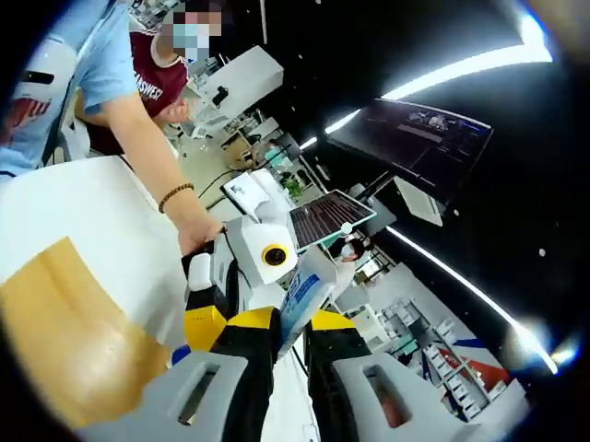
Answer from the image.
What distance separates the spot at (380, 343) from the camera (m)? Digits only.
2.736
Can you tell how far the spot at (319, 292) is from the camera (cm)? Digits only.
7.1
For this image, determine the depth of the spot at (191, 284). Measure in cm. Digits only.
13.2
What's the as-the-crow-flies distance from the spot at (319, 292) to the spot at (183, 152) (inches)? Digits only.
120.3
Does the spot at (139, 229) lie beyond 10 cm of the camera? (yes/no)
Yes.
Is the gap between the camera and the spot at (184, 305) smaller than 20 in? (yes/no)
Yes.
